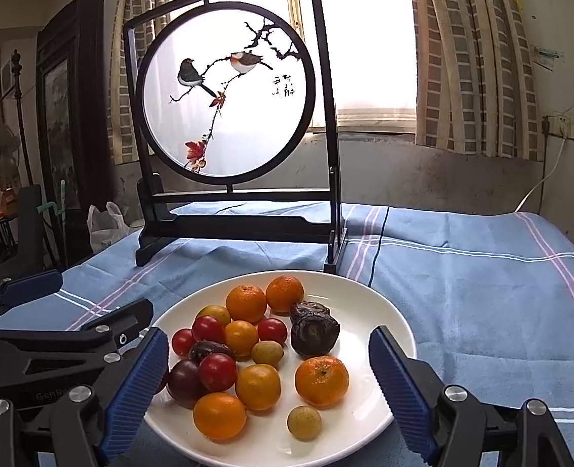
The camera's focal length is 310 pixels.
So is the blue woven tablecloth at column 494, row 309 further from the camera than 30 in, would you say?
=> Nope.
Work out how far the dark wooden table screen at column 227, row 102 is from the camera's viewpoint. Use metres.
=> That's 0.439 m.
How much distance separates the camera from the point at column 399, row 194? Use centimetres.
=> About 107.9 cm.
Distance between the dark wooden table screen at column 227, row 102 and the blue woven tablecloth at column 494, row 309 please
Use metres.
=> It's about 0.466 m.
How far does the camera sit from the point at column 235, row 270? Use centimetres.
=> It's 47.1 cm away.
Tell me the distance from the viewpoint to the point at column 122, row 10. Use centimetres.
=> 95.0 cm, roughly.
